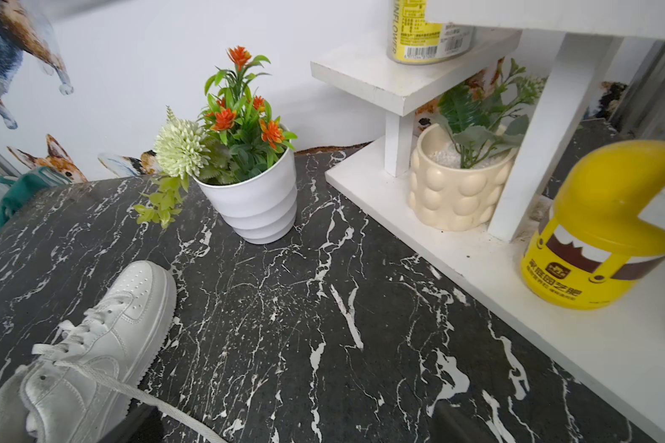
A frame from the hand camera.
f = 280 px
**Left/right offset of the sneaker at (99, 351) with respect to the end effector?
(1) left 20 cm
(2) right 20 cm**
1

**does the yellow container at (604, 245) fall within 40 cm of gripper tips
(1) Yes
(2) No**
1

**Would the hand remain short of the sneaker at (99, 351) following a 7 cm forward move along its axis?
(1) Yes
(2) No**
1

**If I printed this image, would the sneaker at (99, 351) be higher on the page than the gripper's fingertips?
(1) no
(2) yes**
2

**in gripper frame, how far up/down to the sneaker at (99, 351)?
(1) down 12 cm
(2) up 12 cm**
1

